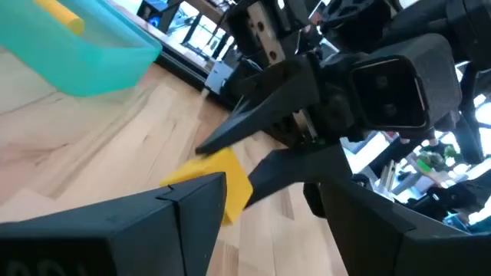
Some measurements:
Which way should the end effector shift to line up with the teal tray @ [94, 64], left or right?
left
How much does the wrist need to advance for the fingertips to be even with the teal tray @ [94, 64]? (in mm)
155 mm
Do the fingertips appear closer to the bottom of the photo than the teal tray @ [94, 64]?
yes
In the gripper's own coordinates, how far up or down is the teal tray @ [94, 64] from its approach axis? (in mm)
up: 44 mm
